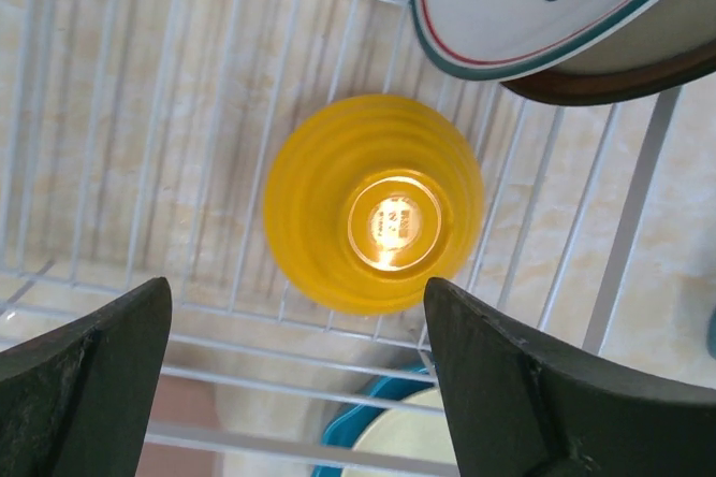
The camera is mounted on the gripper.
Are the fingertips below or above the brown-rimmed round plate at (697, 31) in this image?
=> Below
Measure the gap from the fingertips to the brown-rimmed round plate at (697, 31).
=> Approximately 15.2 cm
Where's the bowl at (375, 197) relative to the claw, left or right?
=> Right
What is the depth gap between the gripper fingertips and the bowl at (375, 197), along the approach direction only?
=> Approximately 6.7 cm
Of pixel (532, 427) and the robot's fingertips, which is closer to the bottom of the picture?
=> Pixel (532, 427)
